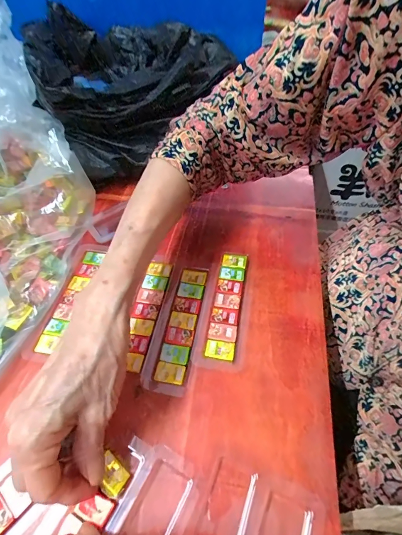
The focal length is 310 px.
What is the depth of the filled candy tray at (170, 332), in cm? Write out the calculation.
Endpoints: (186, 267), (159, 392)
Physical size ≈ 12.4 cm
Size in the image = √((186 − 159)² + (392 − 267)²) = 128 px
Distance = focal length × physical size ÷ size in the image = 310 × 12.4 ÷ 128 = 30.0 cm
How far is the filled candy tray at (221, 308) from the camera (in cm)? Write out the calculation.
Endpoints: (230, 253), (215, 368)
Physical size ≈ 11.5 cm
Size in the image = √((230 − 215)² + (368 − 253)²) = 116 px
Distance = focal length × physical size ÷ size in the image = 310 × 11.5 ÷ 116 = 30.7 cm
